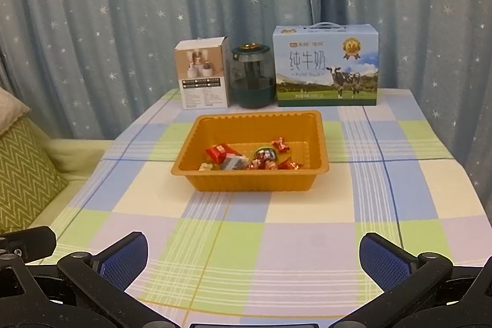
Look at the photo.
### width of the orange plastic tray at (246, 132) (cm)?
27.4

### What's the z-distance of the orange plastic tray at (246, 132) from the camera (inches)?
28.6

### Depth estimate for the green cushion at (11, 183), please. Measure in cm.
99.8

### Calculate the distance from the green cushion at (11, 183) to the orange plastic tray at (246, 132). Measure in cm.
96.9

